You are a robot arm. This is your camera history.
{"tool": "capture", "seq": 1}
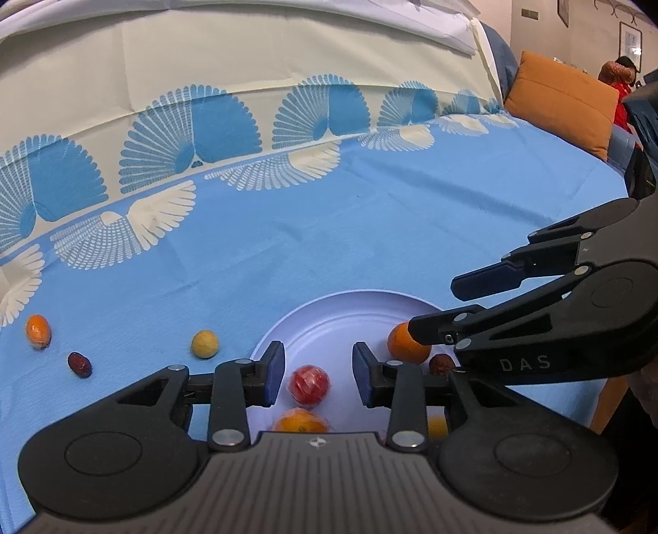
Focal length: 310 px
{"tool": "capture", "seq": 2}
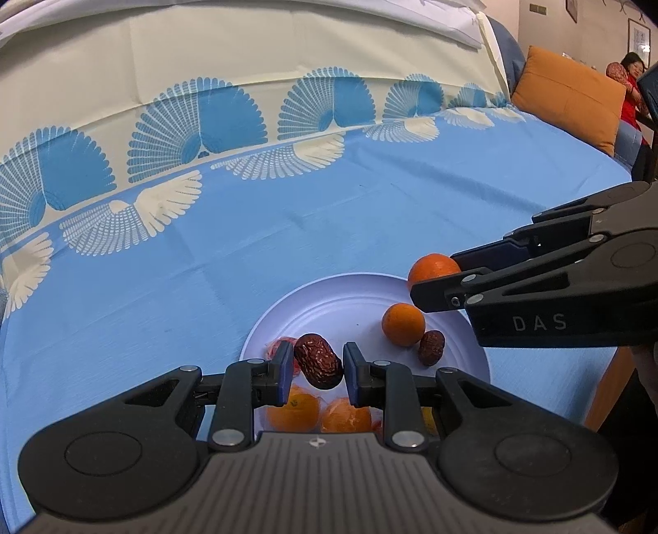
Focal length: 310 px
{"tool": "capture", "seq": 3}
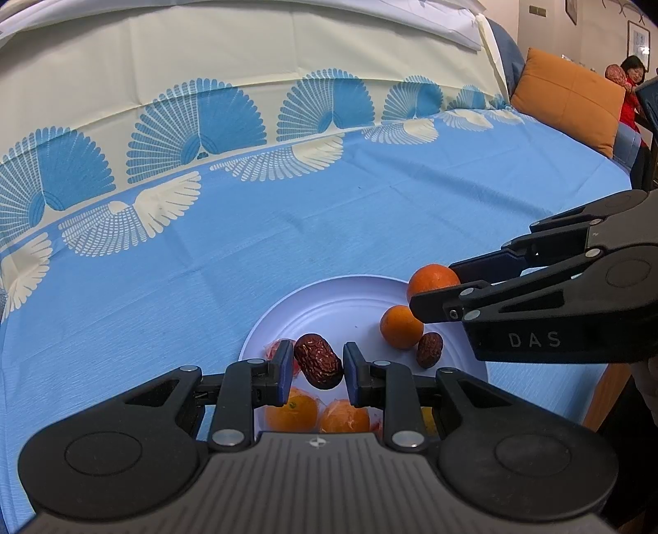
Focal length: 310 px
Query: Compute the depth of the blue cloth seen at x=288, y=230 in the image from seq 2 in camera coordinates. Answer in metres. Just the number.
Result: 0.394
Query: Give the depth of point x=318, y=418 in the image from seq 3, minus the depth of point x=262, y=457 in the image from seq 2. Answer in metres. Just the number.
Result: 0.143
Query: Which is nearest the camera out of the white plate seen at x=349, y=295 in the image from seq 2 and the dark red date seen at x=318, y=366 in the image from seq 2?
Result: dark red date
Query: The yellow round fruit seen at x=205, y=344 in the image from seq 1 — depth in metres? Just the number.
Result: 0.264
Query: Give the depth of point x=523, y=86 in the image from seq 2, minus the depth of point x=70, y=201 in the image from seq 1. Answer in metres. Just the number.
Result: 0.577
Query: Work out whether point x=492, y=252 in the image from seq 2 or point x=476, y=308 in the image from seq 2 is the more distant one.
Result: point x=492, y=252 in the image from seq 2
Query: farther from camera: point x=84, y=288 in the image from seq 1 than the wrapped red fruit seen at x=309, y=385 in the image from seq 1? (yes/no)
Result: Yes
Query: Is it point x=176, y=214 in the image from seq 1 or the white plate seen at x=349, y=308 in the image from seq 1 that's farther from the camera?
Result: point x=176, y=214 in the image from seq 1
